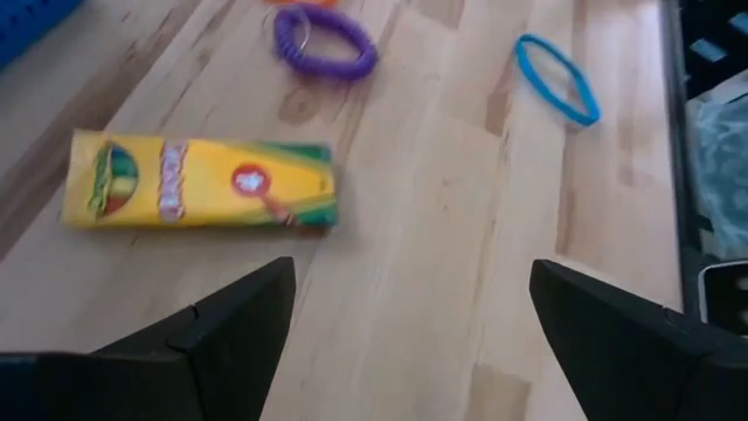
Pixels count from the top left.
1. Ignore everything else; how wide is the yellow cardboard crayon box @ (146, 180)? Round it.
3 cm
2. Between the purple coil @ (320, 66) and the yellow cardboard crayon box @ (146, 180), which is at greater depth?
the purple coil
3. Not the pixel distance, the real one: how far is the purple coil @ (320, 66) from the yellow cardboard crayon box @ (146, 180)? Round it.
10 cm
